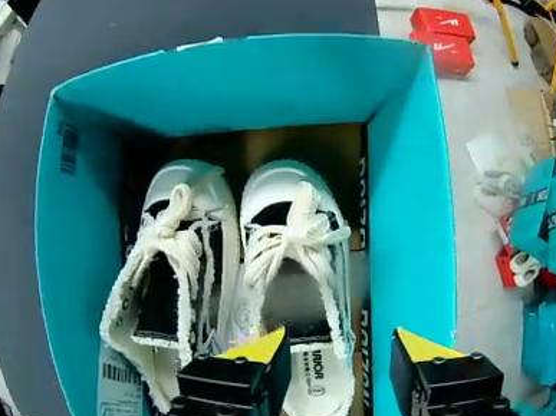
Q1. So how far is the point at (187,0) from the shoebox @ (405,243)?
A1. My estimate is 43.6 cm.

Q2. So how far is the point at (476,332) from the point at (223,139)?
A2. My estimate is 123.2 cm.

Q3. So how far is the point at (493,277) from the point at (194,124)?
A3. My estimate is 124.8 cm.

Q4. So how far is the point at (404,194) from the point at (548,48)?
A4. My estimate is 187.6 cm.

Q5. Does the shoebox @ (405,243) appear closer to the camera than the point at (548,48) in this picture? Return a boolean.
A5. True

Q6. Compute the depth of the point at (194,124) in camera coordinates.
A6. Approximately 29.9 cm.

